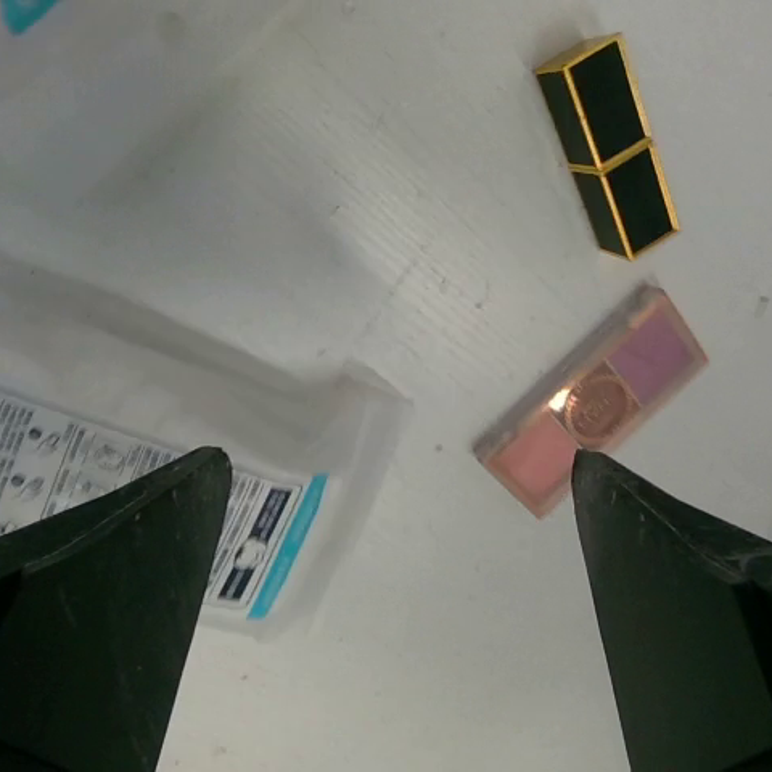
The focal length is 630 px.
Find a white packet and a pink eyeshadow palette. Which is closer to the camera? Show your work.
White packet: at (63, 390), depth ≈ 19.3 cm
Pink eyeshadow palette: at (642, 354), depth ≈ 27.2 cm
Compare the depths: 19.3 < 27.2
Closer to the camera: white packet
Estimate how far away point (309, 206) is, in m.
0.216
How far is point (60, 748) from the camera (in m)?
0.085
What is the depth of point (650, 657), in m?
0.099
